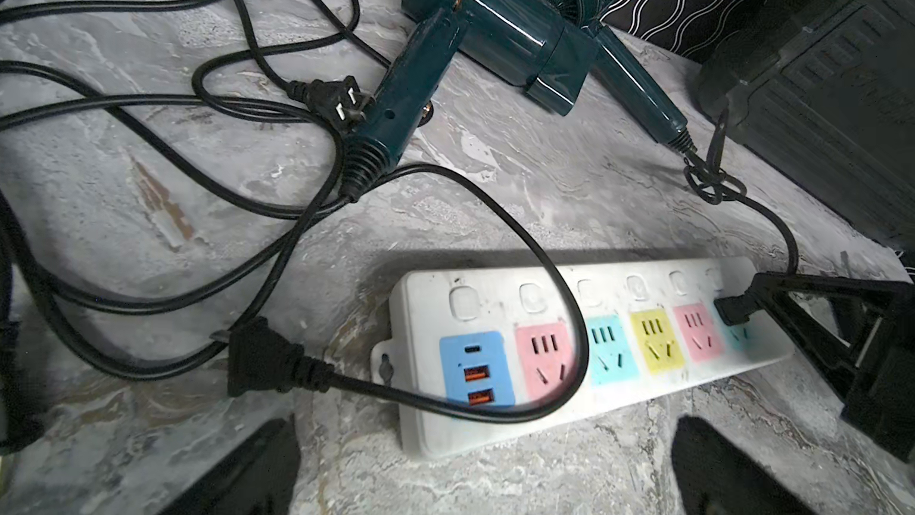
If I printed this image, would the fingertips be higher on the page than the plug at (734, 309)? no
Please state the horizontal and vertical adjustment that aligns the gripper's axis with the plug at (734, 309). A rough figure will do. 7 in right; 4 in down
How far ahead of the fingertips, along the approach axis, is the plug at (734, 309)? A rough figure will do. approximately 6 in
